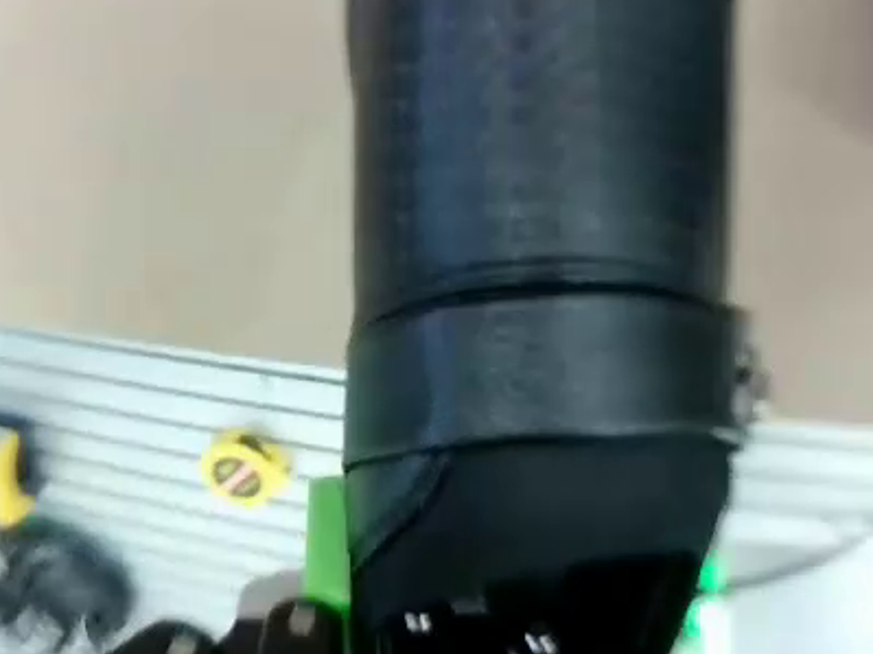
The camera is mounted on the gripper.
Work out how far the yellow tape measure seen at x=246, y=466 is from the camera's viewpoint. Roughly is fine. 57cm
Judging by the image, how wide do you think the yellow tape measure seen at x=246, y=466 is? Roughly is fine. 6cm
